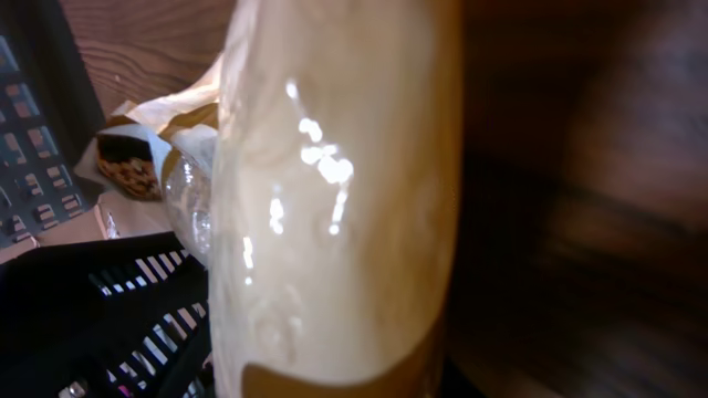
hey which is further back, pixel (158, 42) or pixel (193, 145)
Pixel (158, 42)
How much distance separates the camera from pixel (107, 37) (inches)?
9.3 in
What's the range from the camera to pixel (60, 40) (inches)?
12.2 in
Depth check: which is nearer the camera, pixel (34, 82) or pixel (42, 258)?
Pixel (42, 258)
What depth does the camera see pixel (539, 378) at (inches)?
3.2 in
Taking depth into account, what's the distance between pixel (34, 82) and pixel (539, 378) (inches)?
15.9 in
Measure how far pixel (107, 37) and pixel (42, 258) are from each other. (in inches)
6.3 in
